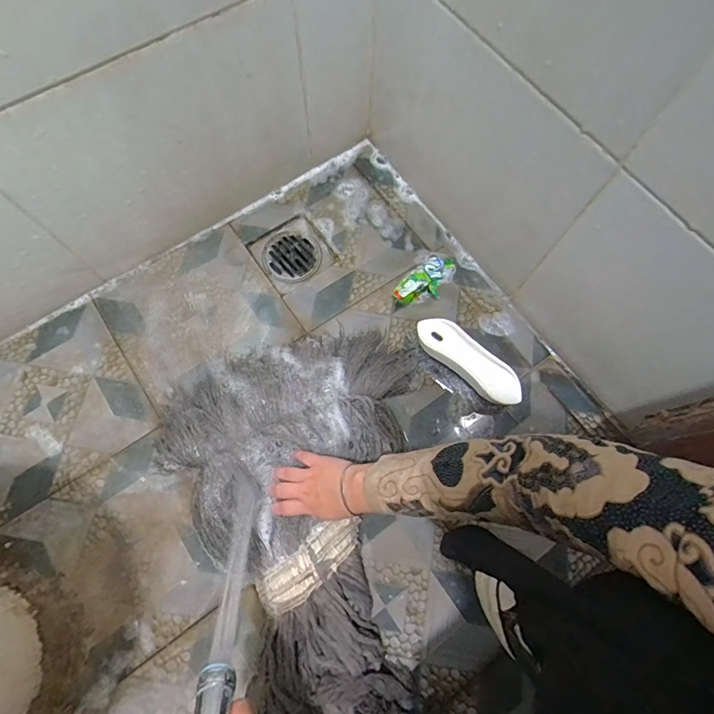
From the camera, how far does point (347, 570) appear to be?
0.515 m

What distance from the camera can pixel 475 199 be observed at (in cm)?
60.9

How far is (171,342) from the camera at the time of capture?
0.641 meters

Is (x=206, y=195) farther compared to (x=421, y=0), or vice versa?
(x=206, y=195)

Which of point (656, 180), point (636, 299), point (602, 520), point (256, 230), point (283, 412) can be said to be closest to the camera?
point (602, 520)

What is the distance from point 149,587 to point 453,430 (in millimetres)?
462

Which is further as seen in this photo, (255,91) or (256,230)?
(256,230)

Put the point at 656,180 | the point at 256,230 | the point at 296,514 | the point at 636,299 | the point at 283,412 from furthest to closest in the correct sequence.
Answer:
1. the point at 256,230
2. the point at 283,412
3. the point at 296,514
4. the point at 636,299
5. the point at 656,180

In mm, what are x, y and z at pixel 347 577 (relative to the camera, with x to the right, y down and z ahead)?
(-12, 274, 511)

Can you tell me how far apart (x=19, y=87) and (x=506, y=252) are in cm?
59.9

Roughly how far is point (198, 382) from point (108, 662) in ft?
1.190

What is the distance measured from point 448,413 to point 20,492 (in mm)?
612

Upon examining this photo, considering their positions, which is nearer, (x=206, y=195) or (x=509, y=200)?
(x=509, y=200)

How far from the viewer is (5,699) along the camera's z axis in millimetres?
431

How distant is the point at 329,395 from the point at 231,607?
0.284m

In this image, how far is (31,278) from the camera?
0.570 meters

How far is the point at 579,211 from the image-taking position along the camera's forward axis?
0.459 m

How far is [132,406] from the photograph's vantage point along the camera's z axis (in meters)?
0.609

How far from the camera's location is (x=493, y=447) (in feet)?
1.222

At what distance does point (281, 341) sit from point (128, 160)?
0.311 meters

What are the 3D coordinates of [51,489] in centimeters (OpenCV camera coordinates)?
(-42.4, 18.3, 57.1)

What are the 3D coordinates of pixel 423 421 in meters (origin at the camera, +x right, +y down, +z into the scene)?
(0.099, 0.095, 0.612)

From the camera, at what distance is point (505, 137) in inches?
19.60
